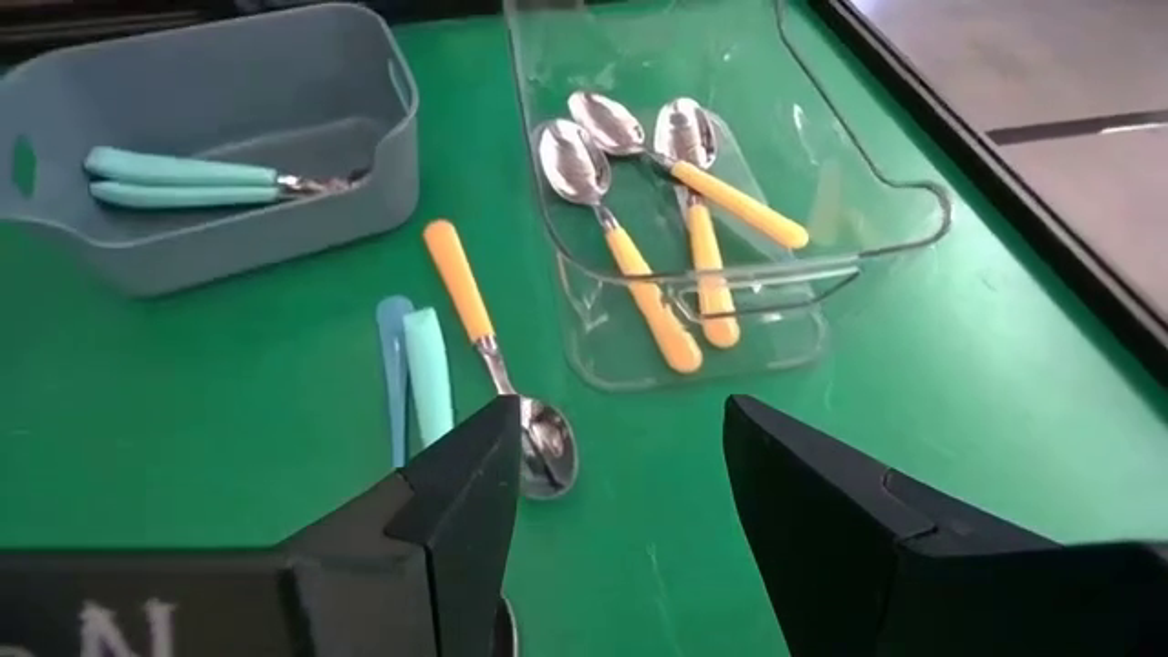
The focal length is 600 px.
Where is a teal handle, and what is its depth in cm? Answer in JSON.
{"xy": [112, 163], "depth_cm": 34.9}
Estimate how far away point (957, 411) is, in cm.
30.7
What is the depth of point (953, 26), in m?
2.139
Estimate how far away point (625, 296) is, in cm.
34.3
